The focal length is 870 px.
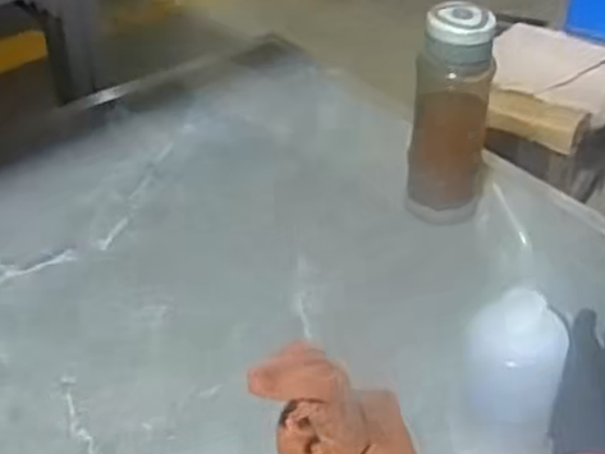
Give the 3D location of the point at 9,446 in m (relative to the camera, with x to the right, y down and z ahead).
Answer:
(-0.225, 0.170, 0.706)

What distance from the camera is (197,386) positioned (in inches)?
29.41

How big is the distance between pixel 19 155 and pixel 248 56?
1.142ft

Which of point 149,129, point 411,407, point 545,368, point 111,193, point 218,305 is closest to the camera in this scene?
point 545,368

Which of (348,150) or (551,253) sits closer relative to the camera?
(551,253)

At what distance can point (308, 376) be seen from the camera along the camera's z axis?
61.5 centimetres

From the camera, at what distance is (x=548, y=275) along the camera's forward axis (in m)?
0.859

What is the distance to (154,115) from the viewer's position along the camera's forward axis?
1084mm

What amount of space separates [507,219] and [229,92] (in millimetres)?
415

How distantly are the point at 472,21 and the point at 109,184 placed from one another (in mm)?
432

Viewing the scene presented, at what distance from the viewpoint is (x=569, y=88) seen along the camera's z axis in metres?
1.472

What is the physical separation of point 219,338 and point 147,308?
0.258 ft

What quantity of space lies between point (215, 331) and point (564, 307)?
0.342 metres

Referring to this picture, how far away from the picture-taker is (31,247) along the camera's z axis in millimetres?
899

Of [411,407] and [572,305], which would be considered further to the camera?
[572,305]

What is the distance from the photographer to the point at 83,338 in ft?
2.613

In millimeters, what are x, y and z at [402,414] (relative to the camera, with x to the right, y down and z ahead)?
(80, 150, 693)

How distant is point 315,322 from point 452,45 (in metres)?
0.290

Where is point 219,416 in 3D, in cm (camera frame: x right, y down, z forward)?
(-6.6, 15.4, 72.2)

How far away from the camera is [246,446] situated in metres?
0.700

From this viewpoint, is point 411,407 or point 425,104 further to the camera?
point 425,104

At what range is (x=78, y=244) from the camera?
90.2 cm

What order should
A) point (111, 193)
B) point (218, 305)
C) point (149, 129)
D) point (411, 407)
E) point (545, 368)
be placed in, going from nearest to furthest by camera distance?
point (545, 368) < point (411, 407) < point (218, 305) < point (111, 193) < point (149, 129)
